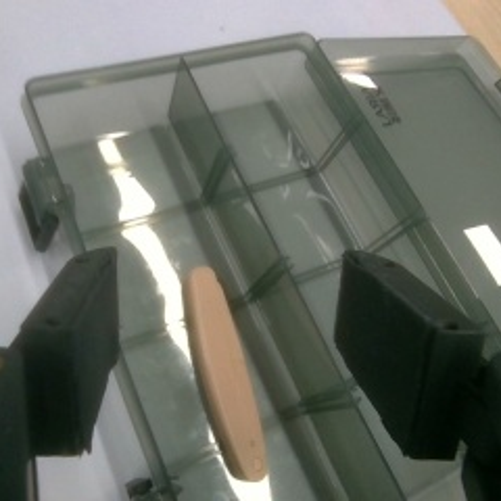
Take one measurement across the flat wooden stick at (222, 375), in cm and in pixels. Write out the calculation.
Physical size ≈ 2.0 cm
Edge pixels: (197, 383), (247, 368)
Size in the image = sqrt((247 - 197)^2 + (383 - 368)^2) = 52 px
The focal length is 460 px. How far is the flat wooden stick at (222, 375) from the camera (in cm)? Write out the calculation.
Depth = focal length * physical size / size in the image = 460 * 2.0 / 52 = 17.7 cm
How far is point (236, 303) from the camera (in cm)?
19.0
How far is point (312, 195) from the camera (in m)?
0.218
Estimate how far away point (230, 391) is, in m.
0.166
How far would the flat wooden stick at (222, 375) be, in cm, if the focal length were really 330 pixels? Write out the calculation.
Depth = focal length * physical size / size in the image = 330 * 2.0 / 52 = 12.7 cm
